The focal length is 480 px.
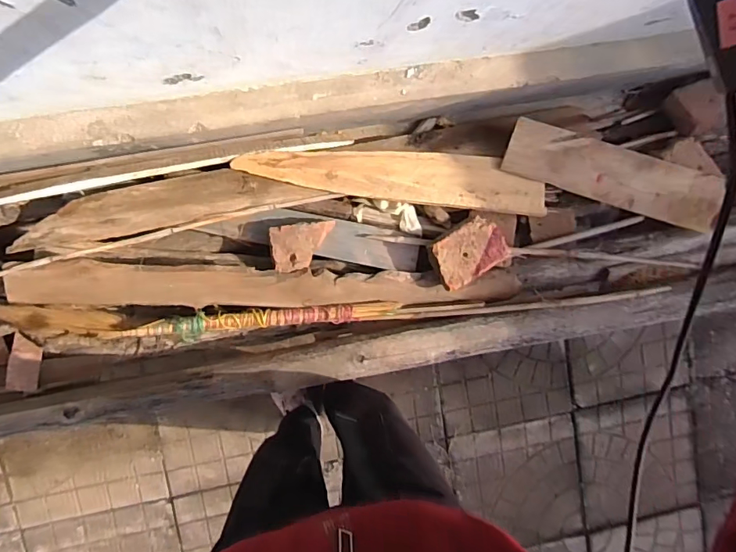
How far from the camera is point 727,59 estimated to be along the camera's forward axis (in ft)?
0.913

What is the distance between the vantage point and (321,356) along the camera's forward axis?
1025 millimetres

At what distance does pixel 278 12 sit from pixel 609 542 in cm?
169.7

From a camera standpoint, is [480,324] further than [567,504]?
No

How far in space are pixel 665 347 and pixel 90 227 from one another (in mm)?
1581

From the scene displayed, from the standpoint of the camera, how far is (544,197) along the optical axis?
1.143 m

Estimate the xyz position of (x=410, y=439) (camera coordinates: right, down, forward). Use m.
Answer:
(0.066, 0.264, 0.787)

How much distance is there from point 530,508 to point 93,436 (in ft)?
4.114

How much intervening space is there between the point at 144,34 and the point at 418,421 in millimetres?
1160

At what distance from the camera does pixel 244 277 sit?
0.996m

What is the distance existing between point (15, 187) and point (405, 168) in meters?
0.819

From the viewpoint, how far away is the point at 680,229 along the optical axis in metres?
1.184

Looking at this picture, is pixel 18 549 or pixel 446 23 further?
pixel 18 549

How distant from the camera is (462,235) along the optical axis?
41.71 inches

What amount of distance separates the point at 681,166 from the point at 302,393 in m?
1.060

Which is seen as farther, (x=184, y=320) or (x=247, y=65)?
(x=184, y=320)

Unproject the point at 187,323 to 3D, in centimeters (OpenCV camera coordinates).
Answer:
(-39.0, 10.2, 101.0)

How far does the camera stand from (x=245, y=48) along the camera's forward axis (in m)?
0.714

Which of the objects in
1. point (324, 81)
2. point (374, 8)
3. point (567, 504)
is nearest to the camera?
point (374, 8)

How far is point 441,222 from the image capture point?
42.73 inches

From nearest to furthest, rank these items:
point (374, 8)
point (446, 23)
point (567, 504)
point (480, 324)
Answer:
point (374, 8), point (446, 23), point (480, 324), point (567, 504)

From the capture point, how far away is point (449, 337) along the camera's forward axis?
1086mm

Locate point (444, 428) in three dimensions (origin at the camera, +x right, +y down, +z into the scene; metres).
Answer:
(0.217, 0.441, 1.421)
